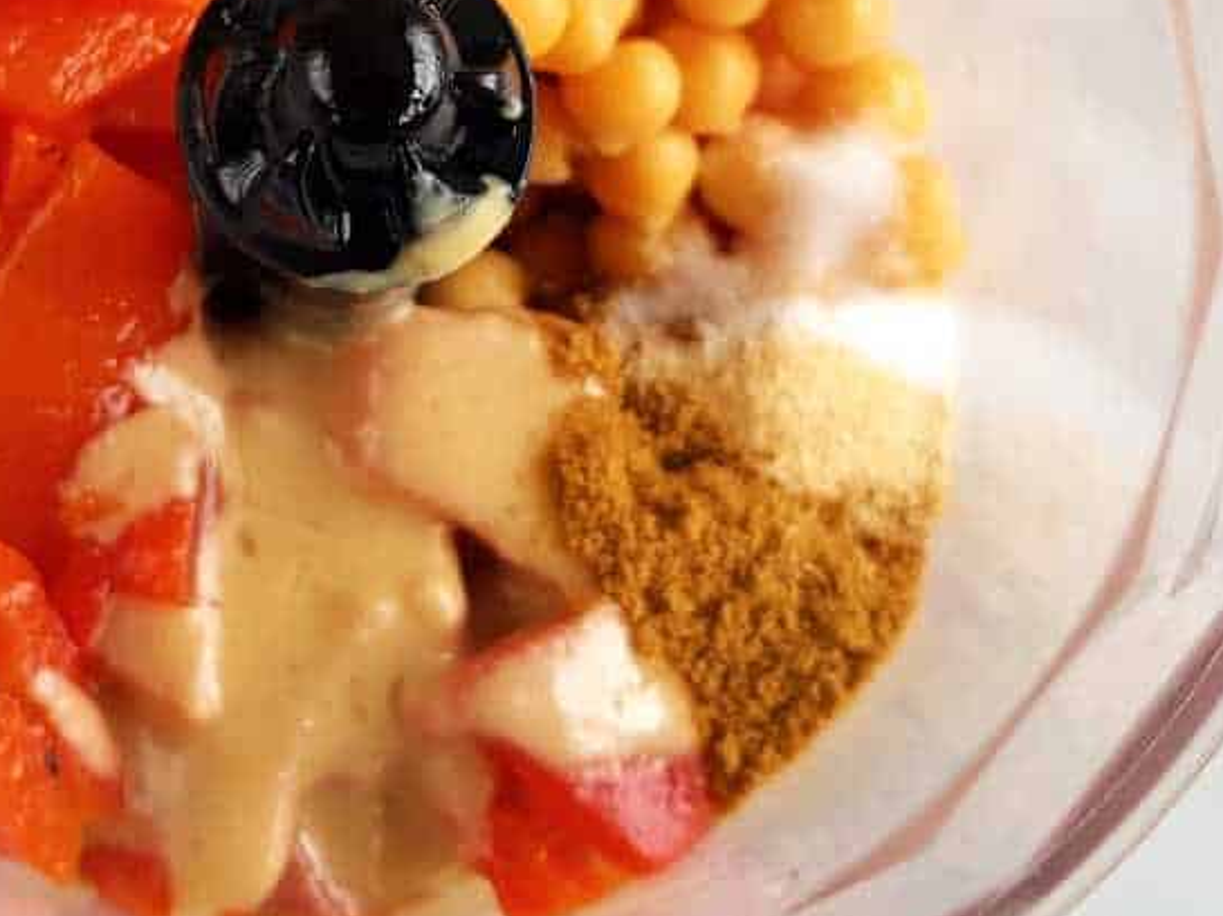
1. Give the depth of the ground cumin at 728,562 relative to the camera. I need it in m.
~0.282 m
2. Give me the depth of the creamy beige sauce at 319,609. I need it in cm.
~28.3 cm
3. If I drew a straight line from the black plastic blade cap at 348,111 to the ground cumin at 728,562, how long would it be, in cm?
~4.7 cm
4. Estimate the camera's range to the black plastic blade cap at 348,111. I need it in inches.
~10.6 in
